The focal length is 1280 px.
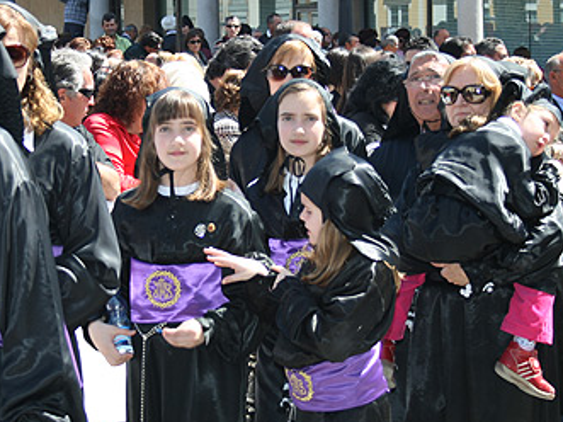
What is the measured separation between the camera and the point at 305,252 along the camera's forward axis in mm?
4876

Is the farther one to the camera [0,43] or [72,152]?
[72,152]

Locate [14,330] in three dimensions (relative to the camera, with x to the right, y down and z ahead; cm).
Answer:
(-66, 30, 313)

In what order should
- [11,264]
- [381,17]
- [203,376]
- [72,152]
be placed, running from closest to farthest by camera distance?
[11,264], [72,152], [203,376], [381,17]

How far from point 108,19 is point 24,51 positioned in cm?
1443

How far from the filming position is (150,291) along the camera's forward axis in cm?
479

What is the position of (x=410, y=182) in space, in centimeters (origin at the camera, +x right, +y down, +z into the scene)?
(56, -12, 560)

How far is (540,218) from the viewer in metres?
5.09

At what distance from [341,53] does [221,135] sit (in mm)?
1488

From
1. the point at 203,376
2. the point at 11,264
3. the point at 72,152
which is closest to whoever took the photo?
the point at 11,264

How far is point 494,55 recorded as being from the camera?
416 inches

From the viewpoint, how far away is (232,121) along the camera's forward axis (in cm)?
722

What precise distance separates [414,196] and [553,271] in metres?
0.69

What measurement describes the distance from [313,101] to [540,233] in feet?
3.34

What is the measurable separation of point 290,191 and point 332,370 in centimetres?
95

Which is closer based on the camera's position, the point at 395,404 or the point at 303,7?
the point at 395,404

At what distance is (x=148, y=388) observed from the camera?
15.8 ft

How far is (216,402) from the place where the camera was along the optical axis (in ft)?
15.6

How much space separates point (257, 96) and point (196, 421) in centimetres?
216

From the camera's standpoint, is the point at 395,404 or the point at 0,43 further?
the point at 395,404

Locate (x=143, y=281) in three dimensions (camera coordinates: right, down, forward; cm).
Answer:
(-52, 26, 480)

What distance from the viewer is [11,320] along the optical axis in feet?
10.3

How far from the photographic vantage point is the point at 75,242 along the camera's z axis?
3901mm
